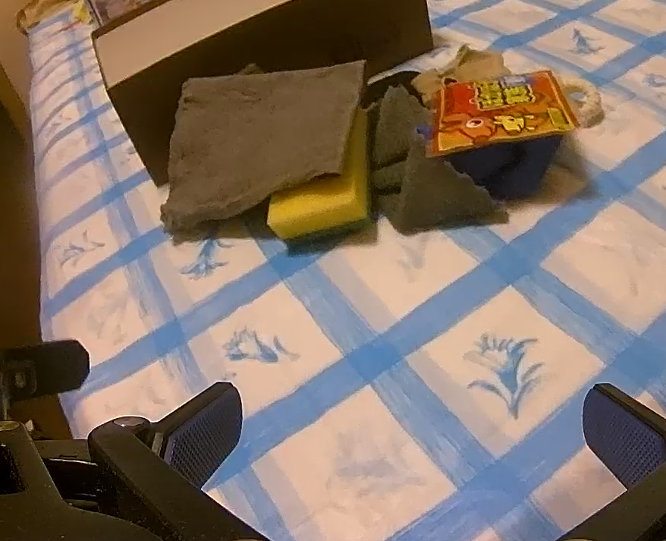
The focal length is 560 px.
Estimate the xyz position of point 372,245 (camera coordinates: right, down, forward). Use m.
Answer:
(0.029, -0.018, 0.417)

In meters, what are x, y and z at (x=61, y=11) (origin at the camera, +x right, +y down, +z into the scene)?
(-0.785, -0.706, 1.342)

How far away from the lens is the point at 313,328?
0.380 metres

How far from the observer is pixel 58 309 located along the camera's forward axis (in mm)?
473

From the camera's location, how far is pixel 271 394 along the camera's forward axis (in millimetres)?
353

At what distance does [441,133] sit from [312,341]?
0.567 ft

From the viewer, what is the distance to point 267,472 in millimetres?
317

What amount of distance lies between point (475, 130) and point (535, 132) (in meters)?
0.044

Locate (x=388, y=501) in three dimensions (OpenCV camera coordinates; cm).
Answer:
(2.7, 12.3, 28.4)

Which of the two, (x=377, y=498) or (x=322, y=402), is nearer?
(x=377, y=498)

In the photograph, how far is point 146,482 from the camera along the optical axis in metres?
0.075

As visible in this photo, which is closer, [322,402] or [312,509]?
[312,509]

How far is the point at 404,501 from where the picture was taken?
28.2 centimetres

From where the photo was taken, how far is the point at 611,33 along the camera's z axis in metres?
0.539

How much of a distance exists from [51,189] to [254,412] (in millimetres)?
452

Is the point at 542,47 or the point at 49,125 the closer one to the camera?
the point at 542,47

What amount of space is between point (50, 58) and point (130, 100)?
2.456 feet

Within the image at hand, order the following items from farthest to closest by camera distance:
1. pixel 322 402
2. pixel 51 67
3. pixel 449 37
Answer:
pixel 51 67 → pixel 449 37 → pixel 322 402

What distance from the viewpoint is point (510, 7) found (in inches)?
24.92

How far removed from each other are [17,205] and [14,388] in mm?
1915

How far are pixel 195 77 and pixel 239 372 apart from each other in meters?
0.287

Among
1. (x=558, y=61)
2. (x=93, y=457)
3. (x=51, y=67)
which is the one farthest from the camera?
(x=51, y=67)

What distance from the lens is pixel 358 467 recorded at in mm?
304
